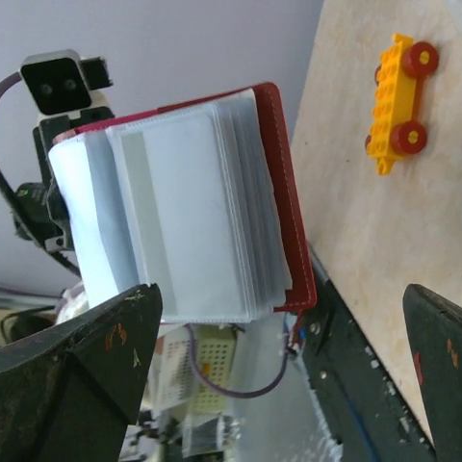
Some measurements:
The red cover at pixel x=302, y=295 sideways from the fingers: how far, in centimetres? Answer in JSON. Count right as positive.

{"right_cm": 1.0}

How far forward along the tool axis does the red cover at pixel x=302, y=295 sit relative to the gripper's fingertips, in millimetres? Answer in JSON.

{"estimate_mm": 25}

